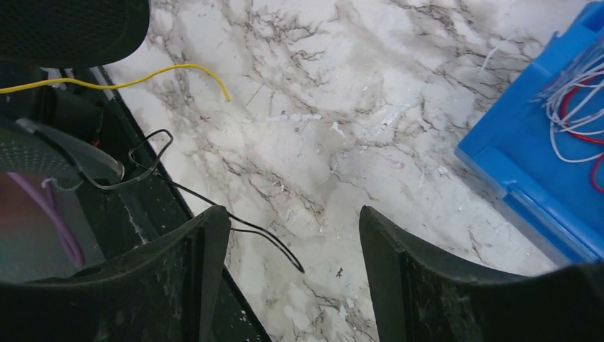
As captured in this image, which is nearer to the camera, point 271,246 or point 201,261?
point 201,261

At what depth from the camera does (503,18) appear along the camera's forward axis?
247 mm

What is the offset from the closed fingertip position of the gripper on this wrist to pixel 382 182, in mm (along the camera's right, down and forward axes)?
(73, -11, 117)

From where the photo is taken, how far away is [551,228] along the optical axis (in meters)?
0.18

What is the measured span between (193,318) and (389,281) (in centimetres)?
6.5

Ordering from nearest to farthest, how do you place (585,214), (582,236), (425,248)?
(425,248)
(582,236)
(585,214)

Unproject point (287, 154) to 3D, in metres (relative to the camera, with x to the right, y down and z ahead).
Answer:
(-0.016, -0.018, 0.304)

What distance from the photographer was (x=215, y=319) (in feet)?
1.01

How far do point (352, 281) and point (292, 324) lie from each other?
0.07m

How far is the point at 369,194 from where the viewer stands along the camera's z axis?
0.27 metres

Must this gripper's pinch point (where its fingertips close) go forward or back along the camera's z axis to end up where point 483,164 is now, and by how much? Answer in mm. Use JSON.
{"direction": "forward", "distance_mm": 41}

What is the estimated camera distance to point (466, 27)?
10.10 inches

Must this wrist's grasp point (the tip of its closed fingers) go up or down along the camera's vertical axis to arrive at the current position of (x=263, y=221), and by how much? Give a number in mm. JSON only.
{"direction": "down", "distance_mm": 29}

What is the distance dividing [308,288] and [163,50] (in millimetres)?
335

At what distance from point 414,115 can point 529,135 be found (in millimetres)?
84

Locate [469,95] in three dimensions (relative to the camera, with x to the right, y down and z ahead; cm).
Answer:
(13.5, -6.3, 24.9)

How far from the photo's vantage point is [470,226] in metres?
0.24

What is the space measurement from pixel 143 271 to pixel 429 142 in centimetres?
23.8

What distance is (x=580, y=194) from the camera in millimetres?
211

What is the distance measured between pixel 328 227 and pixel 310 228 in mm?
17

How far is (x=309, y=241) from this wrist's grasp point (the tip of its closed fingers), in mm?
142

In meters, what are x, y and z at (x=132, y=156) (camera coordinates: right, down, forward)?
(-0.210, -0.020, 0.378)

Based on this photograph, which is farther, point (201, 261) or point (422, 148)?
point (422, 148)

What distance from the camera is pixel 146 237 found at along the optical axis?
0.35 meters

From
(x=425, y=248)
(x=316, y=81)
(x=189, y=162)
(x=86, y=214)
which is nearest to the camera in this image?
(x=425, y=248)

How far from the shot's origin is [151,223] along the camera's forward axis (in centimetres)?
35.6

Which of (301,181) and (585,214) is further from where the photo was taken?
(301,181)
